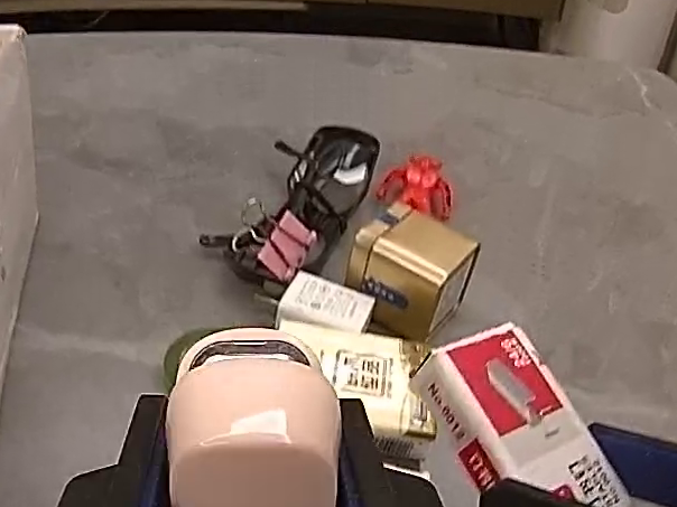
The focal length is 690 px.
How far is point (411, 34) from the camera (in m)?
1.83
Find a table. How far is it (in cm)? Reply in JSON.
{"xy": [640, 242], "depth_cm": 43.5}
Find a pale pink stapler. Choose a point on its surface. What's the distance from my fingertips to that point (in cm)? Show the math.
Where the fingertips would meet: pixel (247, 417), depth ≈ 13.1 cm
Pale pink stapler: pixel (246, 488), depth ≈ 9.0 cm
Ahead = object depth − fingertip depth = 9.0 − 13.1 = -4.1 cm
Right of the fingertips ≈ 0.0 cm
Down from the fingertips ≈ -0.1 cm
Total distance = √(ahead² + right² + down²) = √((-4.1)² + 0.0² + (-0.1)²) = 4.1 cm
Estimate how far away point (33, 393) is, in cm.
30.3
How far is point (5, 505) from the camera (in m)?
0.26
